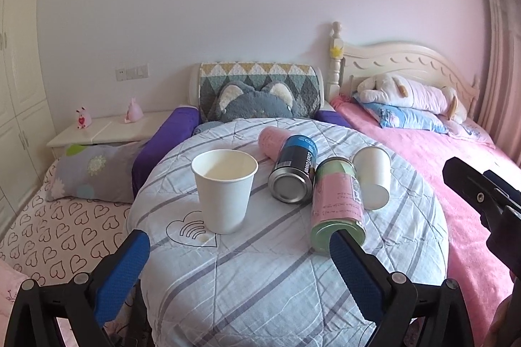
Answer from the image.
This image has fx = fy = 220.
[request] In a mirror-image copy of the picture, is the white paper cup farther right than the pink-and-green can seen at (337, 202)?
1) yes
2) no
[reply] 1) yes
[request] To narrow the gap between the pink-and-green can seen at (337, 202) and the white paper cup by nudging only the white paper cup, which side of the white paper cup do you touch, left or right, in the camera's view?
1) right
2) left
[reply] 2) left
